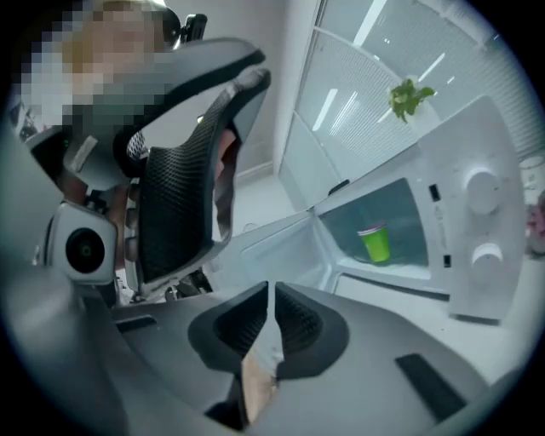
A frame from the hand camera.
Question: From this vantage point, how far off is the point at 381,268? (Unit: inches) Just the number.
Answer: 9.2

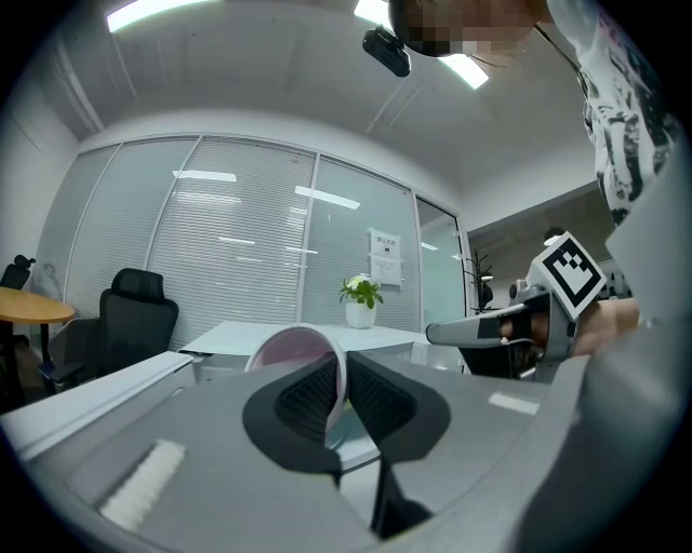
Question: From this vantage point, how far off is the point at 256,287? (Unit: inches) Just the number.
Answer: 37.0

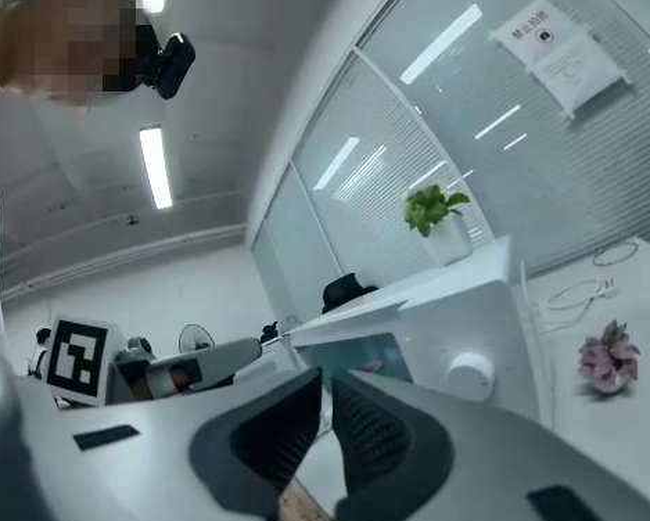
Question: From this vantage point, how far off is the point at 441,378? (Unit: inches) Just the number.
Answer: 6.1

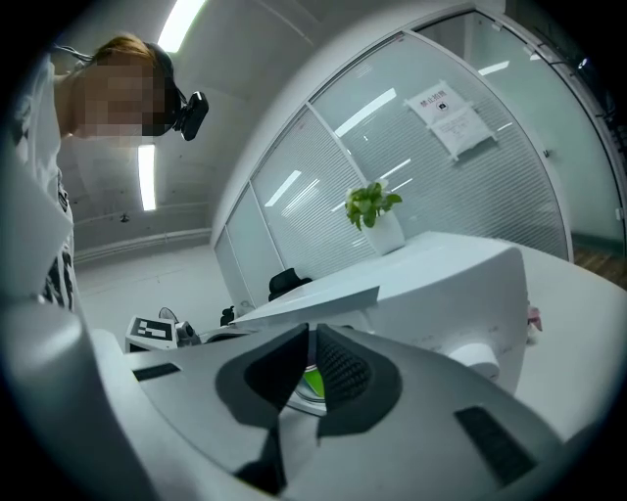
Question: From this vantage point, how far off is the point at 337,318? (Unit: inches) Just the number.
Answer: 5.6

